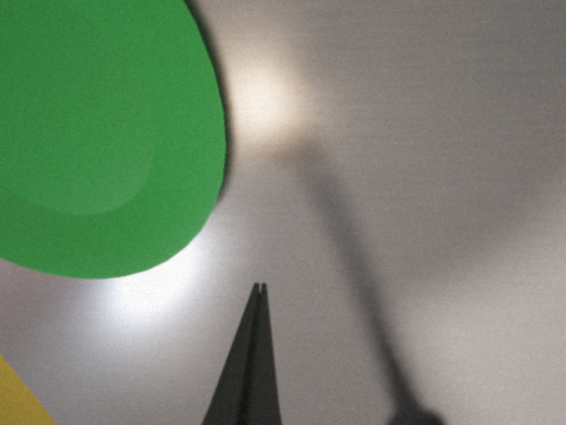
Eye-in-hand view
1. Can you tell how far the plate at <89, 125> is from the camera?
18.8 cm
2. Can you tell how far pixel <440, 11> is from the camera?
15.6 cm
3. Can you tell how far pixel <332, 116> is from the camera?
18.4 cm
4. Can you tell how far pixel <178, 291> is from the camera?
26.2 cm
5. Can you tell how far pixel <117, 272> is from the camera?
22.8 cm
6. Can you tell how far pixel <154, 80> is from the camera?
17.1 cm
